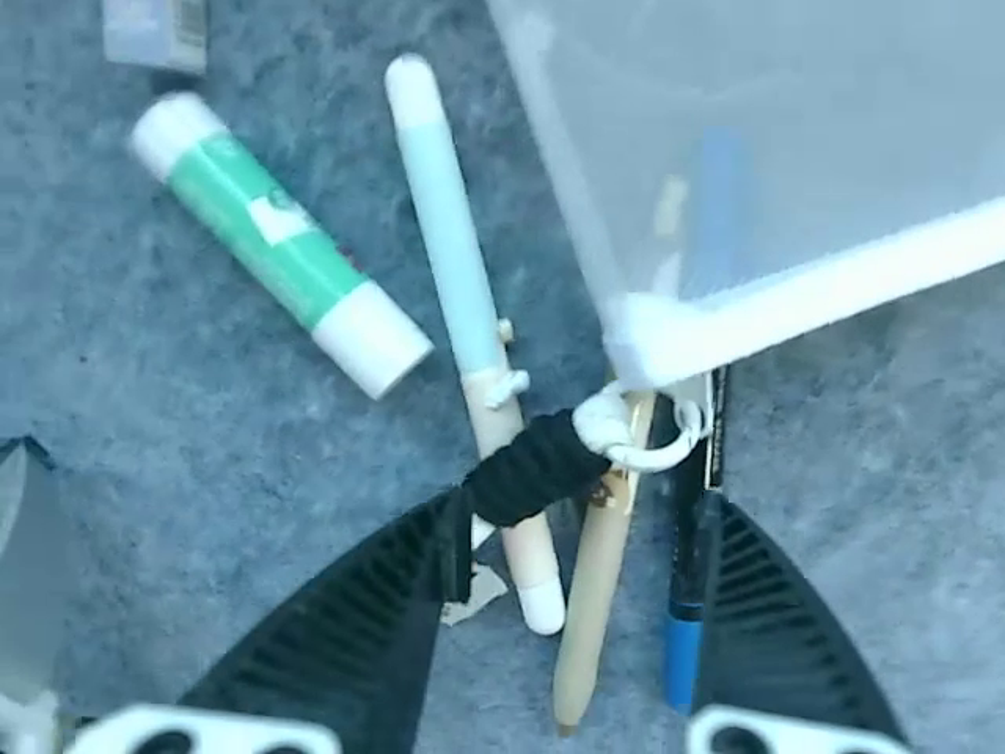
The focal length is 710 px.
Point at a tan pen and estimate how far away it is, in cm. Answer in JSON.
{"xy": [608, 509], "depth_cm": 16.9}
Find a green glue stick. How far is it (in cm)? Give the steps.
Location: (182, 142)
Edges: (149, 107), (404, 375)
Span in pixels = √((404 − 149)² + (375 − 107)²) = 370 px
Real span ≈ 8.5 cm
Distance = focal length × real span / span in pixels = 710 × 8.5 / 370 = 16.3 cm
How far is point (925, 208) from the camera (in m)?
0.150
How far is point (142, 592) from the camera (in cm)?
20.8
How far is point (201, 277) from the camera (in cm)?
18.4
